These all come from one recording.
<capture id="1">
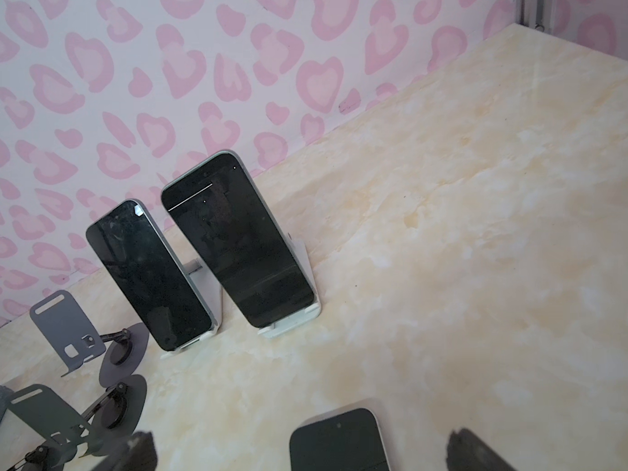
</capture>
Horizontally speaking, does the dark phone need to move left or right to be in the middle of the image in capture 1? right
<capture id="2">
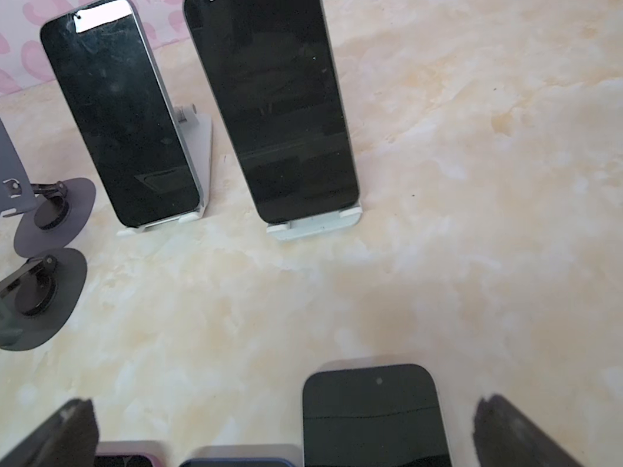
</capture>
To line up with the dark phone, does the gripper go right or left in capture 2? left
